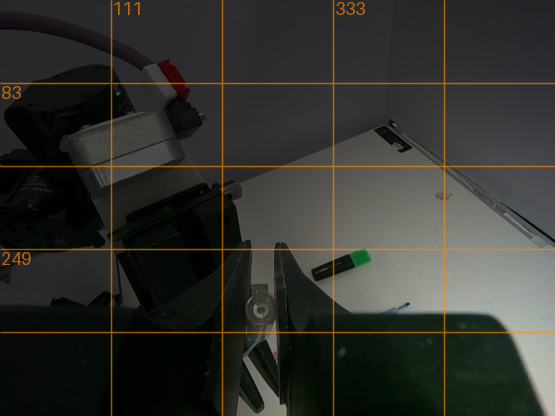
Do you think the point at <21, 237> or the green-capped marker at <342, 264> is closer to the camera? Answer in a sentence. Pretty sure it's the point at <21, 237>.
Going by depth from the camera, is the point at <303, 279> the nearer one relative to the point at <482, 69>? Yes
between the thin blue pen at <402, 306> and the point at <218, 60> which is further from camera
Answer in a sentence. The point at <218, 60> is further away.
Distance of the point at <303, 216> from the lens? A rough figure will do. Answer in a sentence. I'd say 661 mm.
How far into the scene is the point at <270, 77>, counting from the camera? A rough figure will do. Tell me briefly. Close to 708 mm.
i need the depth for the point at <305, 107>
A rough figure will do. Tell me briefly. Approximately 795 mm.
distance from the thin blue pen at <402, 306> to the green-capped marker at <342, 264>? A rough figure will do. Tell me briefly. About 111 mm apart.
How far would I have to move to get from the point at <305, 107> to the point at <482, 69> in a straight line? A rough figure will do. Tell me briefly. ~359 mm
